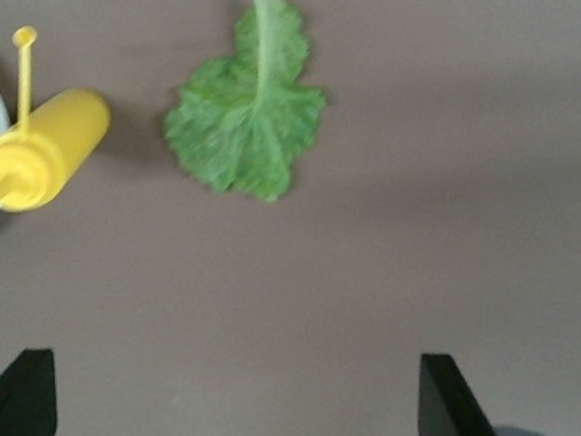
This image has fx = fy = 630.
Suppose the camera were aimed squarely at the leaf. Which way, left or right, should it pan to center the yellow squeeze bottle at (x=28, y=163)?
left
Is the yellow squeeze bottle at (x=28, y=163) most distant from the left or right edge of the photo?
right
